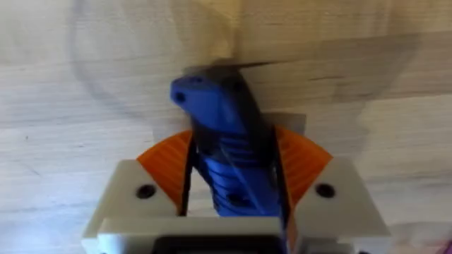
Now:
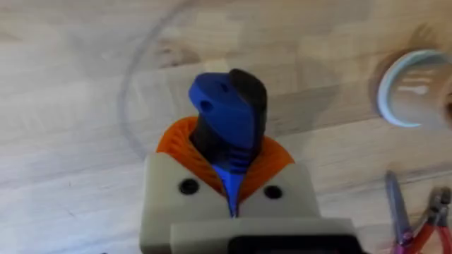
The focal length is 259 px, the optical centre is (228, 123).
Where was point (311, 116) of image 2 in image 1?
[395, 77]
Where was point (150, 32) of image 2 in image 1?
out of view
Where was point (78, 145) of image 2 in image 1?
[32, 85]
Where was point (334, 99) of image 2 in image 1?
[444, 54]
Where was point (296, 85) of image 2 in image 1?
[390, 22]
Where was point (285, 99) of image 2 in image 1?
[363, 45]
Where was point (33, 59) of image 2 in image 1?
out of view
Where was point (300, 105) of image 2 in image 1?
[385, 57]
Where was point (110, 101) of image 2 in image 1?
[73, 18]
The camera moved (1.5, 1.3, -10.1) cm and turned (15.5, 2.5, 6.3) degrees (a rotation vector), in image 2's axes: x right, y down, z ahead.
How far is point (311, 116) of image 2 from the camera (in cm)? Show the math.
Same point in image 1: (395, 77)
Lens distortion: small
Corrected for the turn = (395, 77) rotated by (-15.5, -2.5, -6.3) degrees = (374, 131)
Shift in x = 374 - 311 = 63 px
Pixels from centre = 374 - 228 = 146 px
Depth = (focal length * move right - pixels from centre * move ahead) / shift = (259 * 1.5 - 146 * (-10.1)) / 63 = (388.5 - (-1474.6)) / 63 = 1863.1 / 63 = 29.6 cm
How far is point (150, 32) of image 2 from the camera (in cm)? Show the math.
Same point in image 1: out of view, so can't triangulate
Estimated depth: about 24.8 cm
